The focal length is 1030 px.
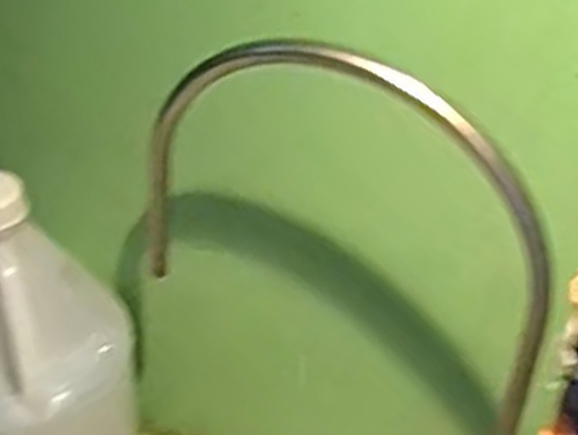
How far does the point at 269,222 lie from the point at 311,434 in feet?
0.739

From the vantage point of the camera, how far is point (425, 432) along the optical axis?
777mm

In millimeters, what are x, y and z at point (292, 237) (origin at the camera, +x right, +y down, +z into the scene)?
(2, 13, 675)

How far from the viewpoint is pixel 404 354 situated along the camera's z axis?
0.735m

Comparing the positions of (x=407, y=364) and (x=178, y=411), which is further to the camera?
(x=178, y=411)

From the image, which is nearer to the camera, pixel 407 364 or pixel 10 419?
pixel 10 419

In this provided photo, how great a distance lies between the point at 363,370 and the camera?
76.6 cm

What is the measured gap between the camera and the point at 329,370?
0.774 m

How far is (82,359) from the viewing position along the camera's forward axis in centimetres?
68.8

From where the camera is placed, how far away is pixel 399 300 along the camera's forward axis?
699 millimetres

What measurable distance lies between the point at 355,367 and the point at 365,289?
8.9 centimetres

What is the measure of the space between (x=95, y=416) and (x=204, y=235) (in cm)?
13.9

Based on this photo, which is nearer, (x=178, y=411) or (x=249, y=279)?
(x=249, y=279)

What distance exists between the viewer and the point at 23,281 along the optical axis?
639 millimetres

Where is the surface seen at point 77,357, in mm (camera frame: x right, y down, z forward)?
(-141, 94, 689)

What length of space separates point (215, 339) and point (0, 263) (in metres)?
0.197

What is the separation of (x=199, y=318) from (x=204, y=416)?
0.112 meters

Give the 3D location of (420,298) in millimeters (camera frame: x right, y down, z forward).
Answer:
(89, 55, 691)

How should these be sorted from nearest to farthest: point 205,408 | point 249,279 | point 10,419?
point 10,419, point 249,279, point 205,408

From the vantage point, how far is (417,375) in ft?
2.436

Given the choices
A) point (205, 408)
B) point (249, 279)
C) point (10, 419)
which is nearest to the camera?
point (10, 419)

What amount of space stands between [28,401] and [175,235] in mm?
142

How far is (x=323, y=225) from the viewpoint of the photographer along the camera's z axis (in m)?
0.660
